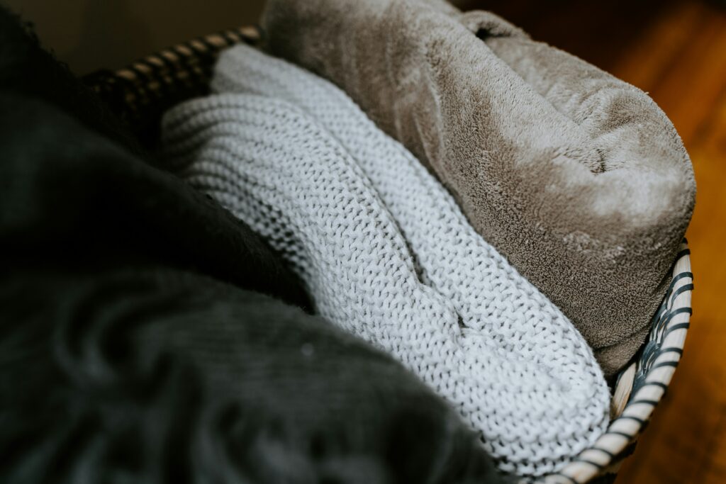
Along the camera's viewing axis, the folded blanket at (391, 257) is 18.9 inches out.
